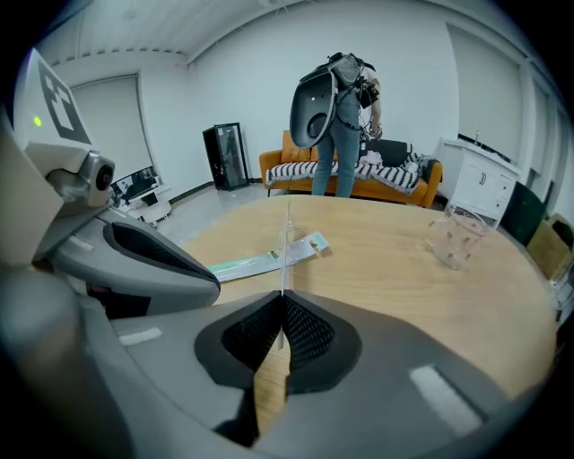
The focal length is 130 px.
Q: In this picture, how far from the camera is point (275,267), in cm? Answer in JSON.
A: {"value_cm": 20.8}
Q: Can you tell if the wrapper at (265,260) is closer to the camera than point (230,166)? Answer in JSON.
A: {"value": true}
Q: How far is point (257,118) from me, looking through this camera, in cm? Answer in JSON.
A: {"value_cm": 169.7}
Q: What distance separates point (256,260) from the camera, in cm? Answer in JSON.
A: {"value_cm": 22.5}
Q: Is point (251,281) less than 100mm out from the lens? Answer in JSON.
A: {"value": false}
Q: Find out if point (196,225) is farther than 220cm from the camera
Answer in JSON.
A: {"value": false}
